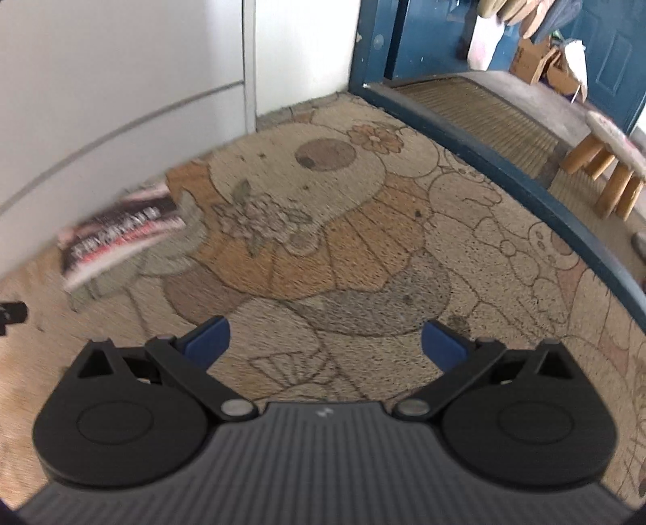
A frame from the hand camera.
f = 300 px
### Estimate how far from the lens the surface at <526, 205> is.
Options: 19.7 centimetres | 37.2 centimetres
37.2 centimetres

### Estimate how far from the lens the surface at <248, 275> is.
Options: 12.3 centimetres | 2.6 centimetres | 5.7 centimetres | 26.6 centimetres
26.6 centimetres

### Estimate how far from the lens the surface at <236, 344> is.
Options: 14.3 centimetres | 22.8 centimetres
22.8 centimetres

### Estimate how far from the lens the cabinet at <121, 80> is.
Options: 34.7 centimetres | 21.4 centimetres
21.4 centimetres

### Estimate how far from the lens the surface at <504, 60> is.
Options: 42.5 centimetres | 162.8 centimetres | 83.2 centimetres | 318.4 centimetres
83.2 centimetres

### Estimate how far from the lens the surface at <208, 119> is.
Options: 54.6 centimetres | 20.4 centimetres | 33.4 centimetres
33.4 centimetres

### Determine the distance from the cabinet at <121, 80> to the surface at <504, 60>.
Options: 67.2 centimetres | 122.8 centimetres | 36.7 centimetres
122.8 centimetres

